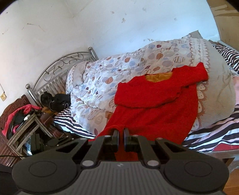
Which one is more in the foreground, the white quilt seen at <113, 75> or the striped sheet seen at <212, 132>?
the striped sheet
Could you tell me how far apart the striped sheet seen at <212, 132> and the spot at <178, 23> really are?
1593 millimeters
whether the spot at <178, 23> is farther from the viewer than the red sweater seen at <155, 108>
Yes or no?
yes
